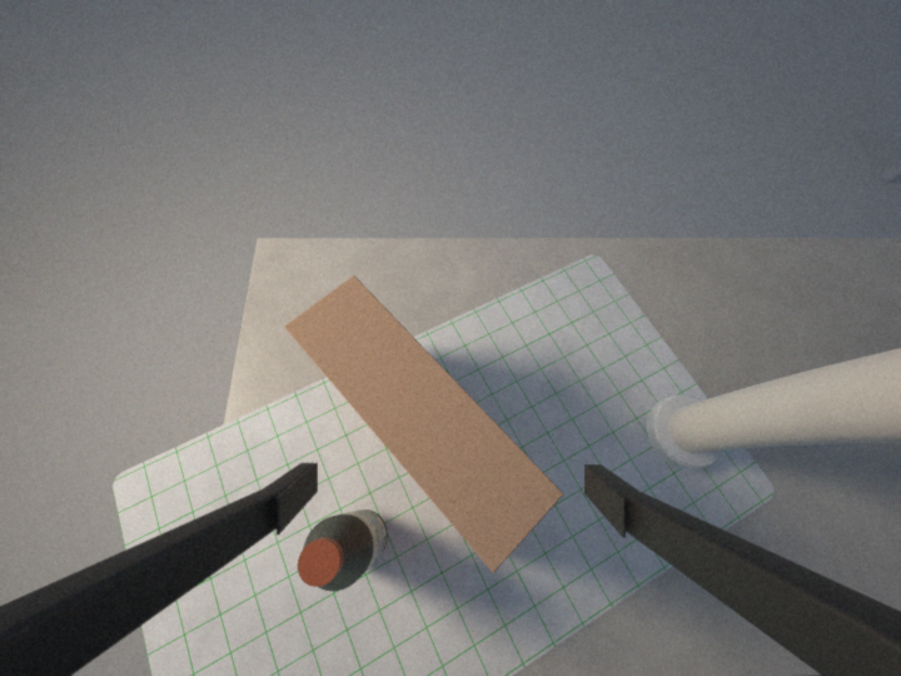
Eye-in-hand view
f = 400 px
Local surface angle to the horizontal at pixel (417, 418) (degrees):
0°
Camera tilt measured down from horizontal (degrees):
69°
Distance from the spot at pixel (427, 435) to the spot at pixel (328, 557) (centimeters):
11.1 cm
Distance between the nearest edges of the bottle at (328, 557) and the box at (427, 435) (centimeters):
5.8 cm
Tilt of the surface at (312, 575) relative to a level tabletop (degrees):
0°
